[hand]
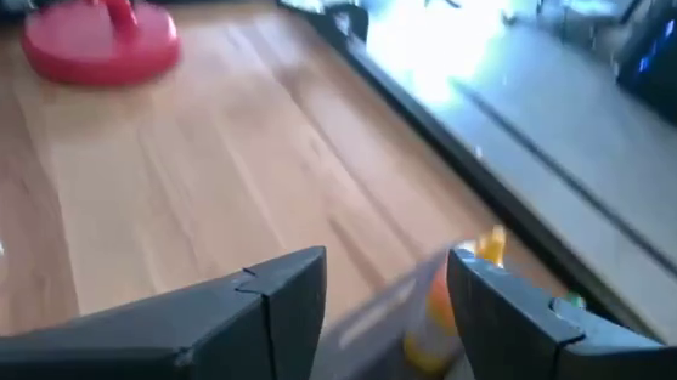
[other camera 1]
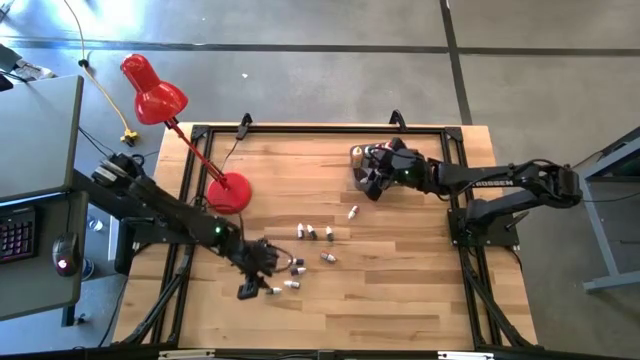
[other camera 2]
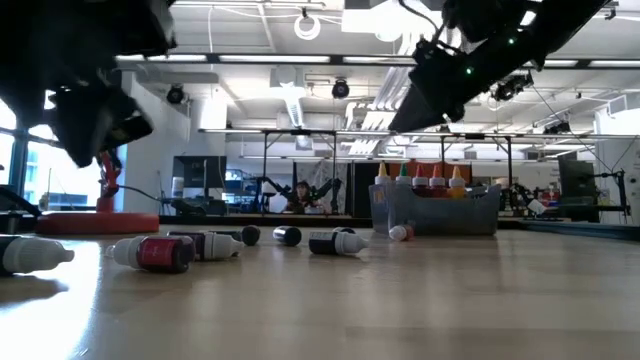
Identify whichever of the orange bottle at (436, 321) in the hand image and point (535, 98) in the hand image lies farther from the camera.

point (535, 98) in the hand image

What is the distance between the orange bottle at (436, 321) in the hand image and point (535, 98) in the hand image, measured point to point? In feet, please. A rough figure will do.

roughly 7 ft

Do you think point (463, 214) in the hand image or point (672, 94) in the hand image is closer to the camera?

point (463, 214) in the hand image

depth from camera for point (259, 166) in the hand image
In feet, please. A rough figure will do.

roughly 1 ft

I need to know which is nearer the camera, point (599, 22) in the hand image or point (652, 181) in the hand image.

point (652, 181) in the hand image

